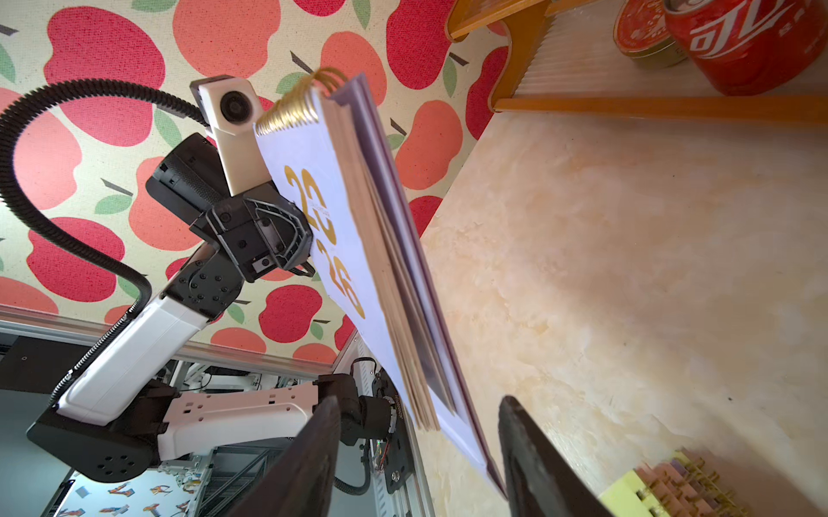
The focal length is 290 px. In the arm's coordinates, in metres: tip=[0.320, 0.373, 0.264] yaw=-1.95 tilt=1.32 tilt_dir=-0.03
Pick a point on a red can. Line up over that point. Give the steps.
Red can: at (751, 42)
Spot straight below the gripper: (680, 465)
Gap right in the image ≈ 0.170 m
Gap up in the image ≈ 0.223 m
Image right, in the arm's axes = (cos(yaw), sin(yaw)) = (cos(-1.95), sin(-1.95)) = (-0.370, -0.929)
Image up, in the arm's axes = (-sin(yaw), cos(yaw)) = (0.929, -0.370)
Move = gap right × image right + gap up × image up = 0.170 × (-0.370, -0.929) + 0.223 × (0.929, -0.370) = (0.144, -0.240) m
Target = tip + move = (0.320, 0.373) + (0.144, -0.240) = (0.464, 0.133) m
Length of the move = √(0.144² + (-0.240)²) = 0.280 m
Lined up already (within 0.02 m)? 0.280 ≥ 0.02, so no
